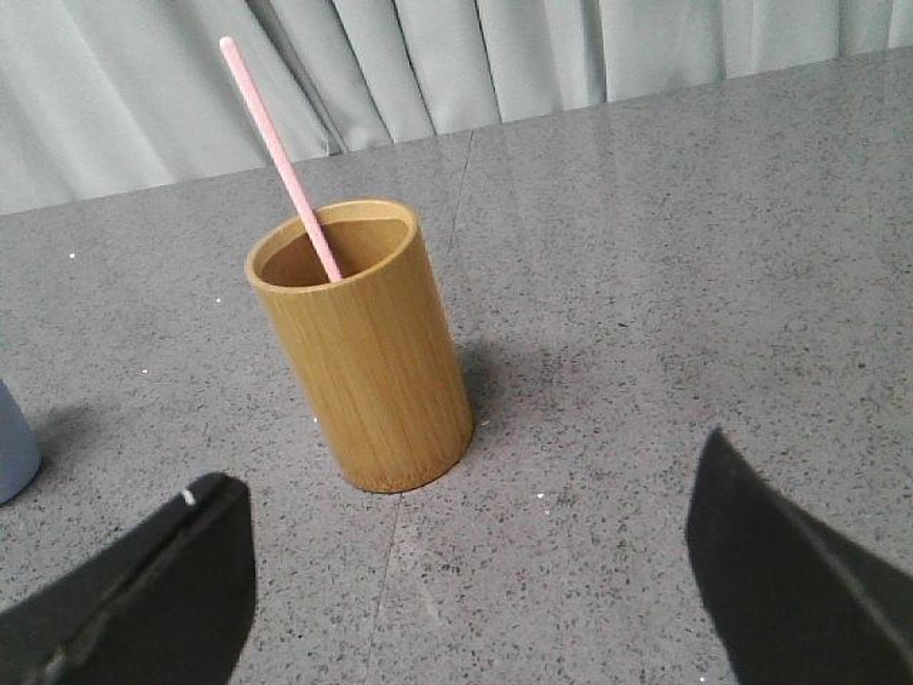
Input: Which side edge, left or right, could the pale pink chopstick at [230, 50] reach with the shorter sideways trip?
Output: left
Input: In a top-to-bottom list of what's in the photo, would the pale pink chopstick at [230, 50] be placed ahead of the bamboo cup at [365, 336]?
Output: yes
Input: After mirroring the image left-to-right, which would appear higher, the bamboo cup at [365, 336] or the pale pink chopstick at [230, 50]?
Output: the pale pink chopstick
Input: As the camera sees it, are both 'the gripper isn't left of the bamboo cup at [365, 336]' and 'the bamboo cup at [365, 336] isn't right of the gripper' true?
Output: yes
